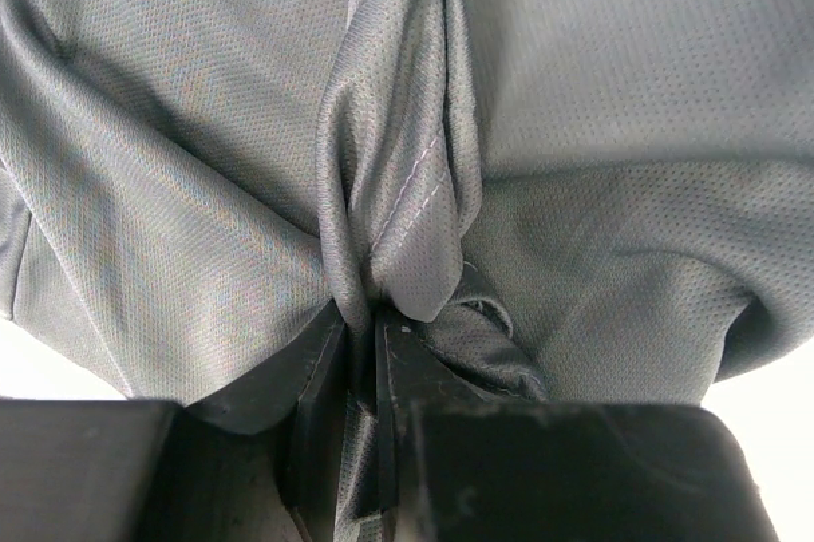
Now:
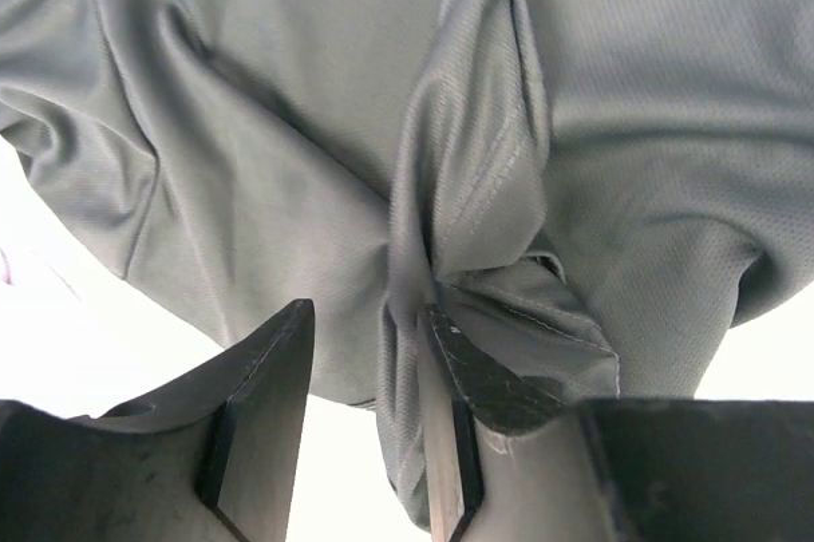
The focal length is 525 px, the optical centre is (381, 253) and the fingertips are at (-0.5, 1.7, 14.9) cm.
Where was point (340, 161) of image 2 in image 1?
[242, 185]
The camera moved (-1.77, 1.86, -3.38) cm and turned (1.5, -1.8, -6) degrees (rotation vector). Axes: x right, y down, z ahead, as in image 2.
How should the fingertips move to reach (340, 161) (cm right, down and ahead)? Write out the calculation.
In image 1: (242, 185)
Lens distortion: small
Corrected for the turn = (242, 185) rotated by (-1.5, 1.8, 6) degrees = (267, 186)
Disparity in x = 267 - 340 = -73 px
Pixels from centre = 267 - 381 = -114 px
Depth = (focal length * move right - pixels from centre * move ahead) / disparity = (525 * (-1.77) - (-114) * (-3.38)) / (-73) = (-929.25 - 385.32) / (-73) = -1314.57 / (-73) = 18.0 cm
Right of the camera = (x - centre x) * depth / focal length = (340 - 381) * 18.0 / 525 = -1.4 cm
Down from the camera = (y - centre y) * depth / focal length = (161 - 253) * 18.0 / 525 = -3.2 cm
From the fingertips = (right, down, depth) - fingertips = (-1.4, -3.2, 18.0) - (-0.5, 1.7, 14.9) = (-0.9, -4.9, 3.1) cm
If I closed now, would that point be between the fingertips? no
